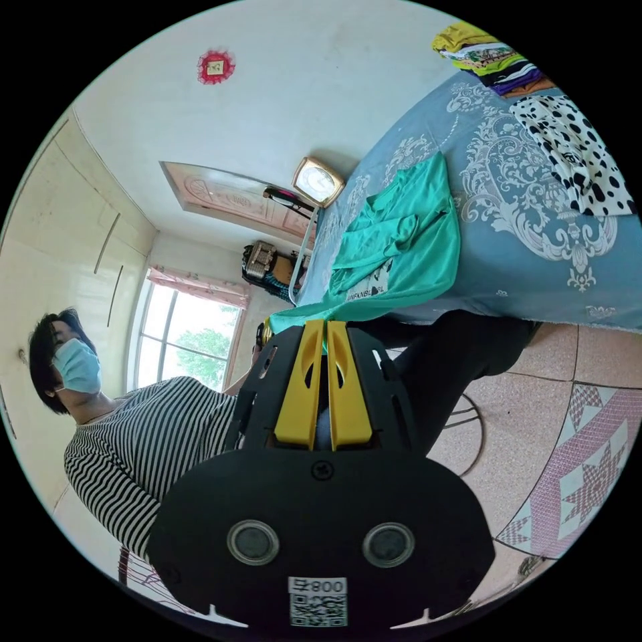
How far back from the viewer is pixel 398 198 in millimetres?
671

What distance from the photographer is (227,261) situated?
4039mm

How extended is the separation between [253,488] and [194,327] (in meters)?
5.231

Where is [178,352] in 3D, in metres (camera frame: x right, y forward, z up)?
(-3.785, 4.008, -0.676)

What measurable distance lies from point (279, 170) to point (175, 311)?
425.5 cm

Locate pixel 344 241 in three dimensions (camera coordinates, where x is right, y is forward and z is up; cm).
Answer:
(12.8, 112.0, 53.7)

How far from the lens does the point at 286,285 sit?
382.2 cm

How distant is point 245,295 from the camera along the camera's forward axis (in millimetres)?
4235

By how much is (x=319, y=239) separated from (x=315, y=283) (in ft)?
1.909

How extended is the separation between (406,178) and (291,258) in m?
3.538

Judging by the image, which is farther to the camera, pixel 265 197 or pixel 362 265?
pixel 265 197

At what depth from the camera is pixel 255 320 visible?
440.1 centimetres

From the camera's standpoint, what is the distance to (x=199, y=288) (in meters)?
3.903

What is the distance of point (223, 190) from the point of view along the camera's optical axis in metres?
2.089

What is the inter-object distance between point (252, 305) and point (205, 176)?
10.068 feet

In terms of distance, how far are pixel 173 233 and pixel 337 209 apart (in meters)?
4.531

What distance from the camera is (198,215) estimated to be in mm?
2687

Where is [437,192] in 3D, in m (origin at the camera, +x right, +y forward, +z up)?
(0.359, 0.435, 0.421)

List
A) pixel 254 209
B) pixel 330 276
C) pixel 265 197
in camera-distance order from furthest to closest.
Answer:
1. pixel 254 209
2. pixel 265 197
3. pixel 330 276

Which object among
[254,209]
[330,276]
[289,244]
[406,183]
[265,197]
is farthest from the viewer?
[289,244]

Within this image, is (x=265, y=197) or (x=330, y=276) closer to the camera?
(x=330, y=276)

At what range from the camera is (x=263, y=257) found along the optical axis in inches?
135.44

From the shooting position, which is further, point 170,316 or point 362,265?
point 170,316
